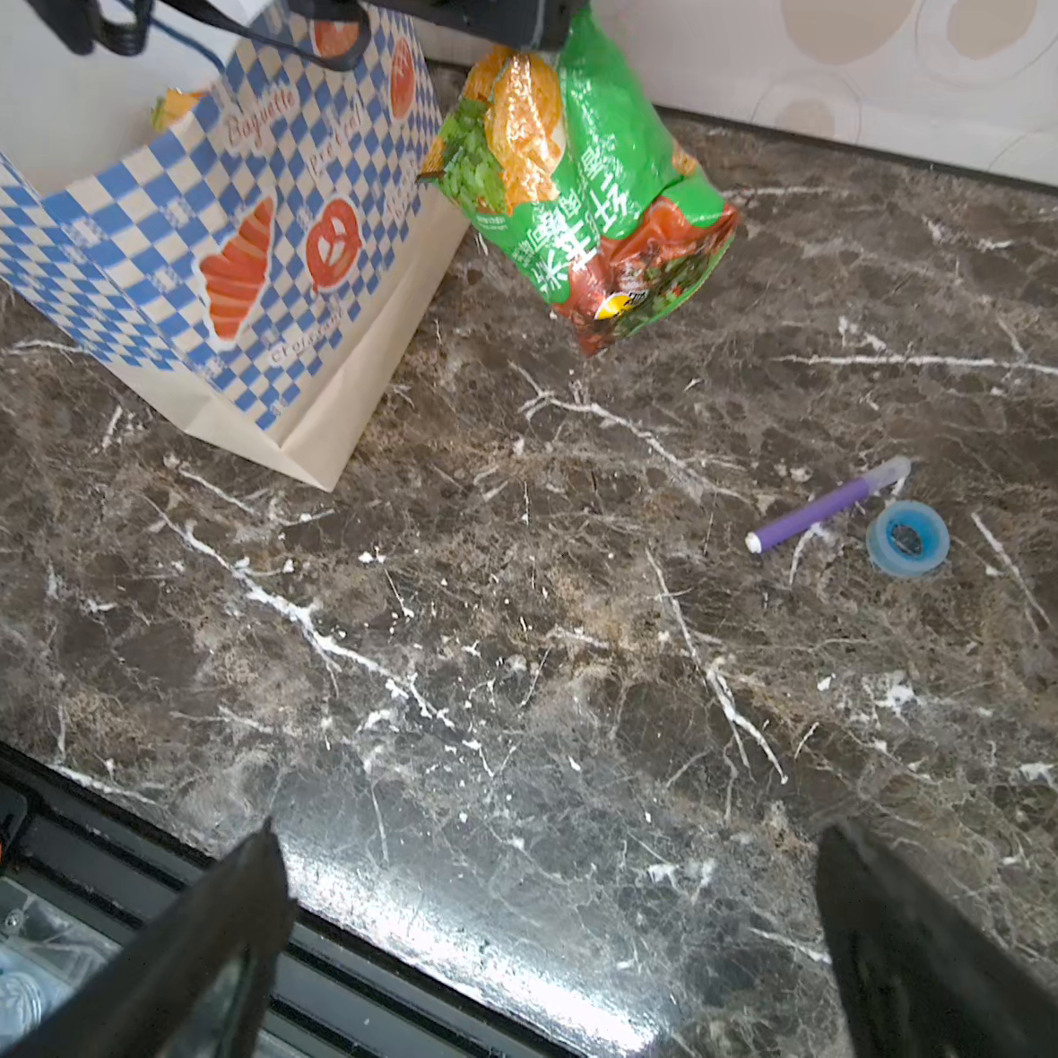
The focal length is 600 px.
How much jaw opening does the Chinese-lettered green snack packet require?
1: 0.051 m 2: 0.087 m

2: 0.087 m

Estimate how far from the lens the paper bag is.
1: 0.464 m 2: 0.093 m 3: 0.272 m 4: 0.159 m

3: 0.272 m

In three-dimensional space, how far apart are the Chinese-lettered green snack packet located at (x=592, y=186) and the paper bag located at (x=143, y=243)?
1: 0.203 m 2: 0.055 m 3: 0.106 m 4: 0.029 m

1: 0.203 m

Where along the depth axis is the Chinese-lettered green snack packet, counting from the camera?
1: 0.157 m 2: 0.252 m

2: 0.252 m

